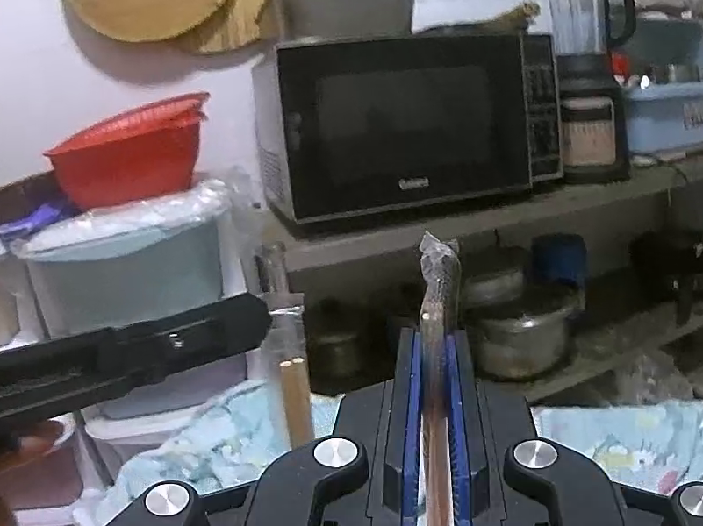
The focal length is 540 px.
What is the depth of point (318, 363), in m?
1.030
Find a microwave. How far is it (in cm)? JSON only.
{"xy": [366, 127], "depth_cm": 77.1}
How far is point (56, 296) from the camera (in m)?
0.674
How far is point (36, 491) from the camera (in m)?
0.675
